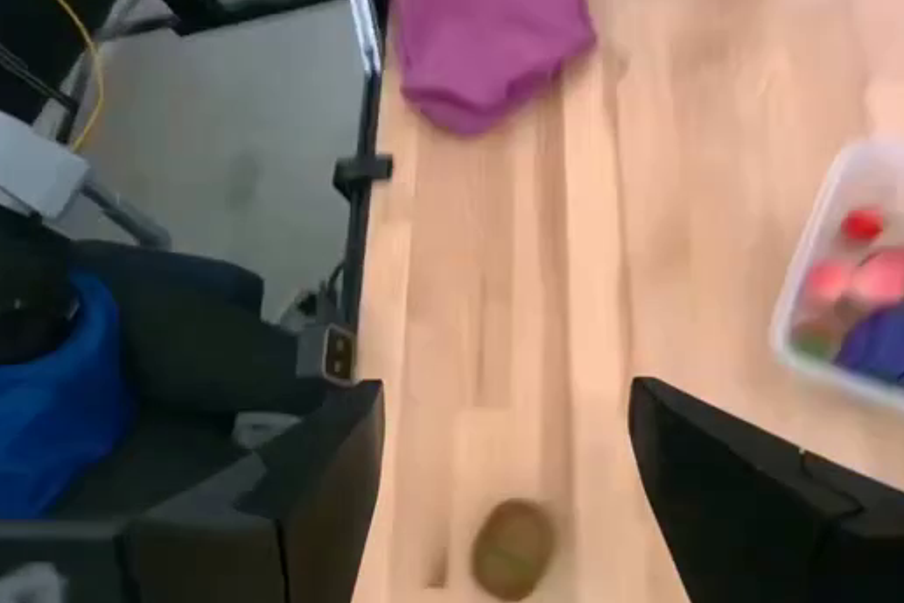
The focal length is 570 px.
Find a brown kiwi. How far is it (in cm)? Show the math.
Position in the image: (512, 547)
Edges: (478, 532), (547, 566)
Apparent span = sqrt((547 - 478)^2 + (566 - 532)^2) = 77 px
True span: about 5.0 cm
Distance from the camera = focal length * true span / apparent span = 570 * 5.0 / 77 = 37.0 cm
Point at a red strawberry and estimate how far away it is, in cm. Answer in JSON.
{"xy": [862, 223], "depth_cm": 39.3}
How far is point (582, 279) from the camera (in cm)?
45.9
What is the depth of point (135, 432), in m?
0.766
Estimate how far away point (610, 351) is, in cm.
43.5
